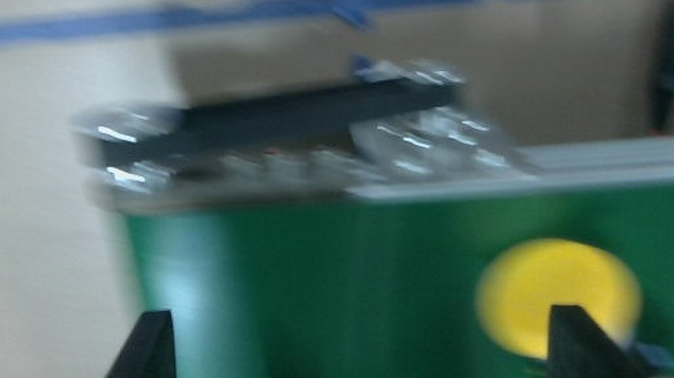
What's the left/right, up/down, in/out move that gets the jaws onto the yellow button in inches? Right 2.4 inches, up 0.1 inches, forward 1.2 inches.
